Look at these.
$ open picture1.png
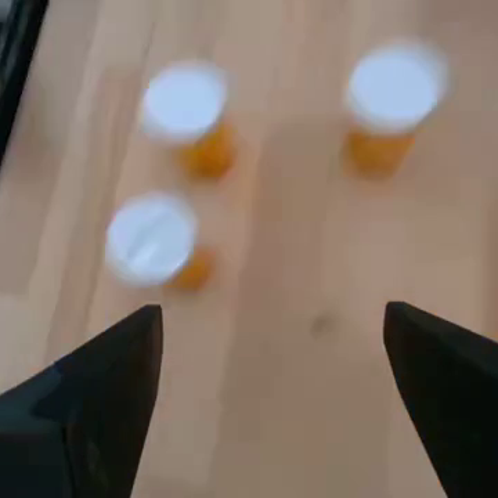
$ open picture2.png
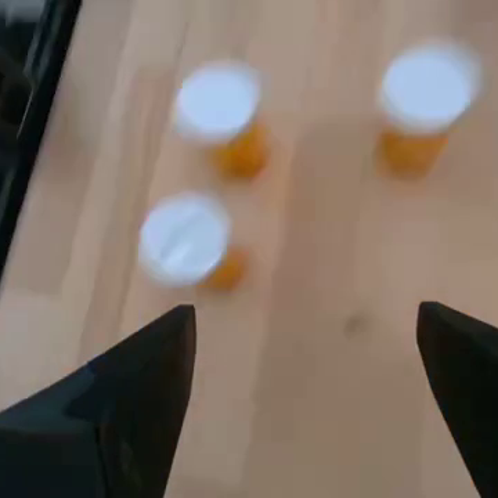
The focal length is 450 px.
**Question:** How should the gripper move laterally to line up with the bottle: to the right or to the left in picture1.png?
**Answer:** right

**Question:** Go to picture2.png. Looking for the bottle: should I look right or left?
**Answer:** right

